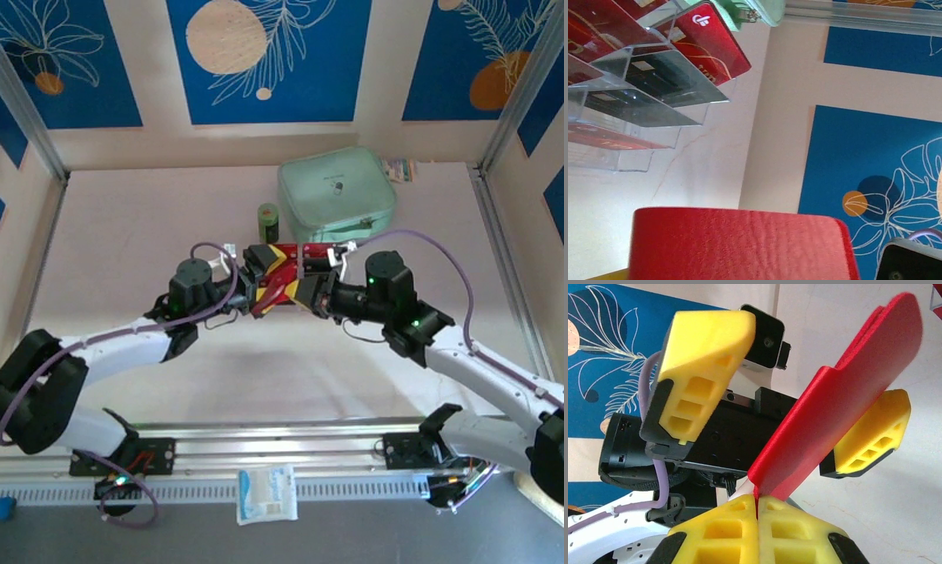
**Which is the closer one to the gripper tips, the card holder at pixel (738, 278) or the red card at pixel (713, 45)? Answer in a sentence.**
The fingertips lie closer to one of the card holder at pixel (738, 278) and the red card at pixel (713, 45): the card holder.

